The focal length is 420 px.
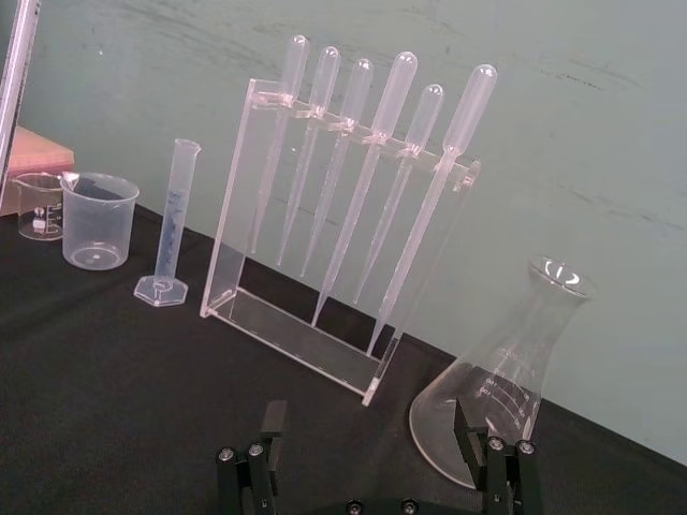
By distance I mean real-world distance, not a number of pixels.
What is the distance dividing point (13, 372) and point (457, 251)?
0.541 metres

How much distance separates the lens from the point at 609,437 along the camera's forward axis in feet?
1.251

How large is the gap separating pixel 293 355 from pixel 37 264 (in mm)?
220

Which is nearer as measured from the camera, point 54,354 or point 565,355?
point 54,354

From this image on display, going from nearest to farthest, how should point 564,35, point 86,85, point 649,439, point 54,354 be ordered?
point 54,354 < point 564,35 < point 649,439 < point 86,85

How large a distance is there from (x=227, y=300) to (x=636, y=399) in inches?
24.19

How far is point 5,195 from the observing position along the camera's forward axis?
370 mm

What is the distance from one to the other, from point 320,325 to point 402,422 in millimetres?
116

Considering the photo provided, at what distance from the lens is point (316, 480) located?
252mm

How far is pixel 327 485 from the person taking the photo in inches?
9.89

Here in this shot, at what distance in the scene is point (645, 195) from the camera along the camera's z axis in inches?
21.01

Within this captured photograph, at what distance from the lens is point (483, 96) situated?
23.9 cm

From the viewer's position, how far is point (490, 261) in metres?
0.628

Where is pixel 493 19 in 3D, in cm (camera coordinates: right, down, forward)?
(18.3, -30.8, 52.8)

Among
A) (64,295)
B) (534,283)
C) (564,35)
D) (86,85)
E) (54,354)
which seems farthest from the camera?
(86,85)

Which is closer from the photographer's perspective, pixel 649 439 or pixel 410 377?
pixel 410 377

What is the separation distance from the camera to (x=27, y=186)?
0.350 meters

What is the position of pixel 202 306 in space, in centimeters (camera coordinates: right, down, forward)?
(-11.8, 3.4, 34.1)

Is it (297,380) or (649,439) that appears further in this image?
(649,439)

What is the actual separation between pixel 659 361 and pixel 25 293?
2.453ft

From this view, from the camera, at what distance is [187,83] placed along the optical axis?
2.305ft

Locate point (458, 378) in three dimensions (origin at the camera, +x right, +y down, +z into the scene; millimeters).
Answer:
(74, 76, 281)

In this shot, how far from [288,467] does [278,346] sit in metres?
0.104
